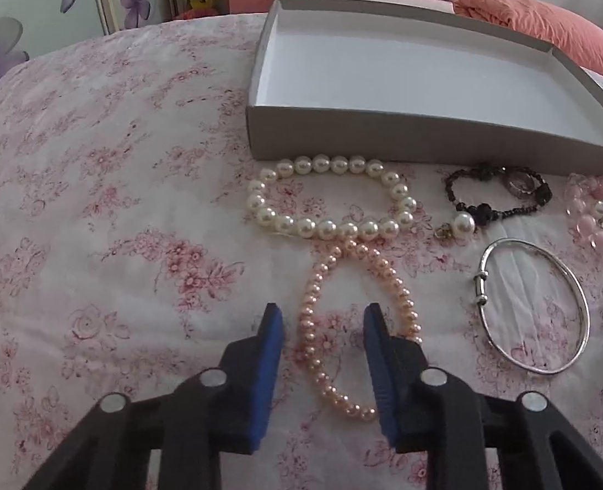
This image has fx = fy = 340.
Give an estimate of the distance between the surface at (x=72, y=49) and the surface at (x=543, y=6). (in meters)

Estimated: 1.472 m.

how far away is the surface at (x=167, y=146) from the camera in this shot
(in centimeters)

I'd estimate 18.7 cm.

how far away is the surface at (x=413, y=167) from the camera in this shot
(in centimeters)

It's 17.7 cm away.

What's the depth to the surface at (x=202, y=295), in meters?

It's roughly 0.136 m from the lens.

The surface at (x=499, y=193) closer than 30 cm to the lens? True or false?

true

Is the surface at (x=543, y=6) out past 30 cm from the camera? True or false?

true

